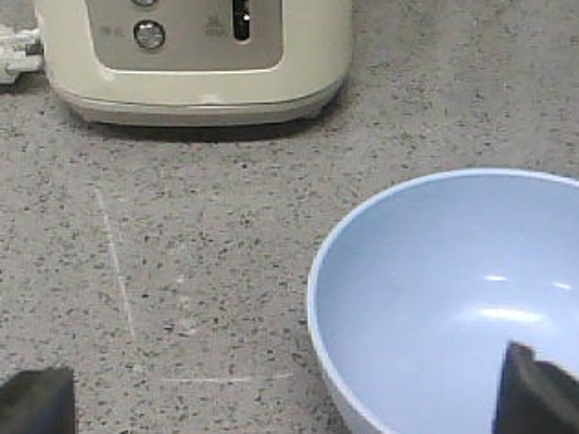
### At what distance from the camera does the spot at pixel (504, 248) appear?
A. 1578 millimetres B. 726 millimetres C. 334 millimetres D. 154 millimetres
C. 334 millimetres

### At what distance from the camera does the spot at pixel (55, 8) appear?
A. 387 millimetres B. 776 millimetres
A. 387 millimetres

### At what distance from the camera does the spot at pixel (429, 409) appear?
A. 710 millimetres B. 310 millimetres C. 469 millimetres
B. 310 millimetres

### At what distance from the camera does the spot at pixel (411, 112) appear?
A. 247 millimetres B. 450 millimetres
B. 450 millimetres

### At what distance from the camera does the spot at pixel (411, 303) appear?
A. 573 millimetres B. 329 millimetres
B. 329 millimetres

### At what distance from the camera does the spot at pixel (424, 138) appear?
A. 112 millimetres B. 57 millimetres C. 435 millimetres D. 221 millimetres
C. 435 millimetres

